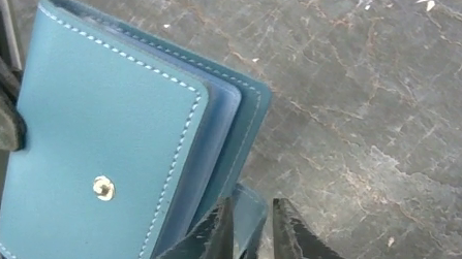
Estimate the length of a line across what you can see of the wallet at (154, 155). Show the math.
Actual span ≈ 8.0 cm
Opposite edges: (26, 135), (241, 169)
Apparent span = √((241 − 26)² + (169 − 135)²) = 218 px
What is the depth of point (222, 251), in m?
0.118
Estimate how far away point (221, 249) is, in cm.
11.5
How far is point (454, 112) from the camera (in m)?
0.266
